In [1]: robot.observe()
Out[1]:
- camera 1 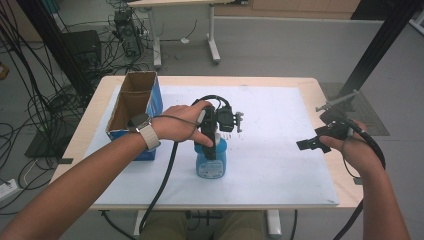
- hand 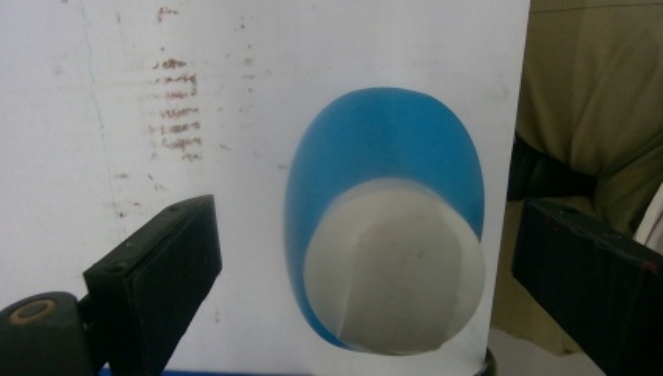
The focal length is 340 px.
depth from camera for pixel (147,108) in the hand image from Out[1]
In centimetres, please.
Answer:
25
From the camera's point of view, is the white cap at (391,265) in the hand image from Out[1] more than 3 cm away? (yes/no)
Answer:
Yes.
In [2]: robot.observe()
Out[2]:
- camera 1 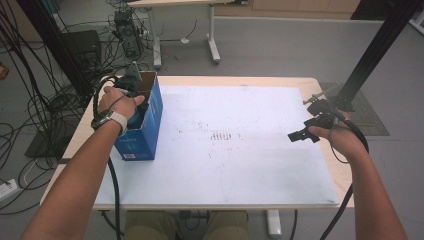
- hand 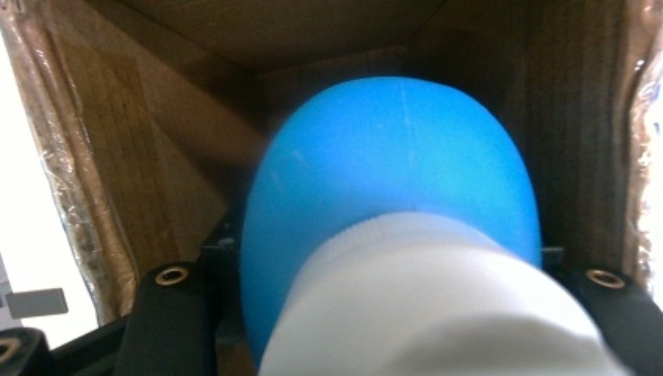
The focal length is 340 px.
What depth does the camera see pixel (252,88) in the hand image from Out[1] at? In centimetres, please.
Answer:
24
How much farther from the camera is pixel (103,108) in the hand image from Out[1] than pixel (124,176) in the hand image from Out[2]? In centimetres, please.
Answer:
18
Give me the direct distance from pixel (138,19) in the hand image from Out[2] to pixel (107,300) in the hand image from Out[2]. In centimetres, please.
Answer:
7
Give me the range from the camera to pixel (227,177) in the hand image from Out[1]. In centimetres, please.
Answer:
26
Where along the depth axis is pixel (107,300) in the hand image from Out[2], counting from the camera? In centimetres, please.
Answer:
6
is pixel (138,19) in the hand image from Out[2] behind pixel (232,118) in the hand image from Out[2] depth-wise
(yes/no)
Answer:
No.
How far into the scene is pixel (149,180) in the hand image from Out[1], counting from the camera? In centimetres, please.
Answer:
26
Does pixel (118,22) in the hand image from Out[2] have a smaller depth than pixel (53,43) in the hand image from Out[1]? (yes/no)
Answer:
Yes.
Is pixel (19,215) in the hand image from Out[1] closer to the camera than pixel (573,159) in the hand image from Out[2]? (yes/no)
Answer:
No.
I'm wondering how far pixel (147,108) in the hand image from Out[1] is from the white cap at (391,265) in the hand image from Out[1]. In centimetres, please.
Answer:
25
